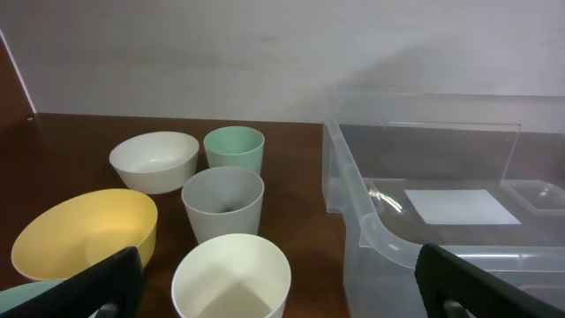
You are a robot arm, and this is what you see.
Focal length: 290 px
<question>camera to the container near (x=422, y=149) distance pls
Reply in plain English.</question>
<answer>Depth: 415 mm.</answer>
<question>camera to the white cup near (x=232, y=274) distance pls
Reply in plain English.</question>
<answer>Depth: 232 mm.</answer>
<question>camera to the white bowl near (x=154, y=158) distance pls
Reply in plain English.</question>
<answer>Depth: 451 mm.</answer>
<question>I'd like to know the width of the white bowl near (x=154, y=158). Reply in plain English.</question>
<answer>About 111 mm, judging by the image.</answer>
